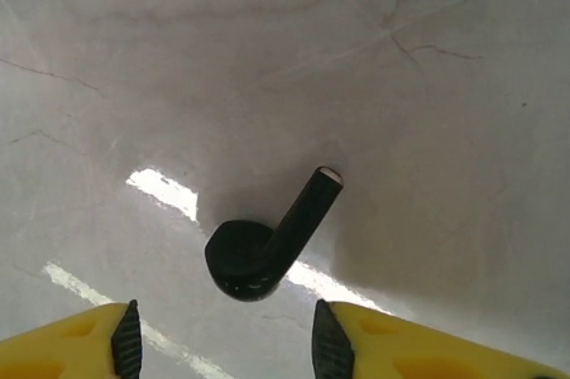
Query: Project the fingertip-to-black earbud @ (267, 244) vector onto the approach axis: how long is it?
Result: 0.4 inches
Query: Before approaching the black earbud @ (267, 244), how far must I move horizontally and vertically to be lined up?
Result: 0.3 inches right; 0.4 inches up
